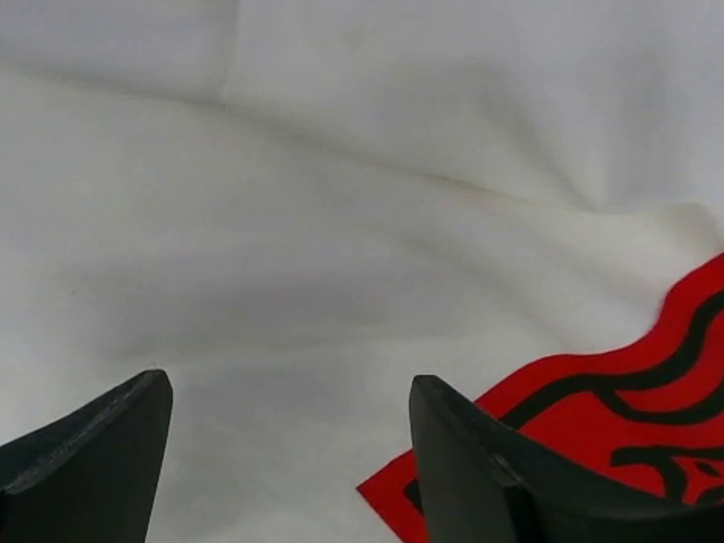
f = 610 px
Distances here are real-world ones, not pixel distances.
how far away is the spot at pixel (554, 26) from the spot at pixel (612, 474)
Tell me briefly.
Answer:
roughly 0.128 m
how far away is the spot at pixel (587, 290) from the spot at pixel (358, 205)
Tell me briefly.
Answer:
roughly 0.068 m
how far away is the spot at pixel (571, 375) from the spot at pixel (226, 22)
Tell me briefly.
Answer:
roughly 0.132 m
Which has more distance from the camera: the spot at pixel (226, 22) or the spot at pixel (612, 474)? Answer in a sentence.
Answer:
My answer is the spot at pixel (612, 474).
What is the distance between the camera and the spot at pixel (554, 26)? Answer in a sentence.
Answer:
Its depth is about 0.148 m.
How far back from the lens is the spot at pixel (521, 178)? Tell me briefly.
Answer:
0.156 m, roughly.
